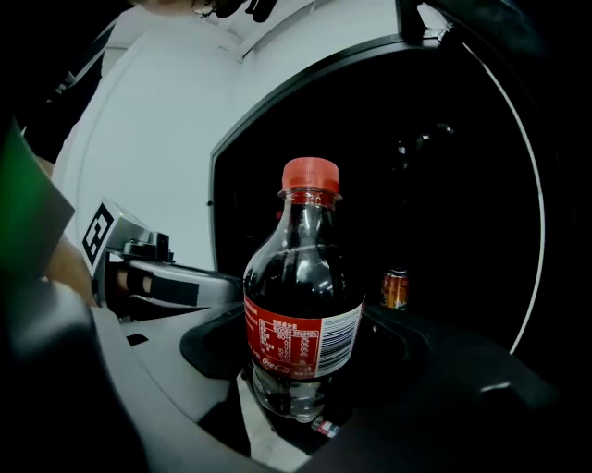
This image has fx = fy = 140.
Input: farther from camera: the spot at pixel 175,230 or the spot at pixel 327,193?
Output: the spot at pixel 175,230
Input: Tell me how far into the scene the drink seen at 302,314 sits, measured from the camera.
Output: 4.7 cm
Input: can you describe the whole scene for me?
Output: a plastic cola bottle with a red cap and red label stands upright in the middle of a wide fisheye view. behind it there's a big dark area with an orange can, and a pale wall is on the left. a grey device and a block with a black and white square marker sit to the left of the bottle.
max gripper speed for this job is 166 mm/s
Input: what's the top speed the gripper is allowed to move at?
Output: 166 mm/s
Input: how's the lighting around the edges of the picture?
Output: very dark, almost black
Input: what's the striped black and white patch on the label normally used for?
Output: scanning the product at checkout
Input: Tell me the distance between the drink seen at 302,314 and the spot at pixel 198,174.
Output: 92.5 cm
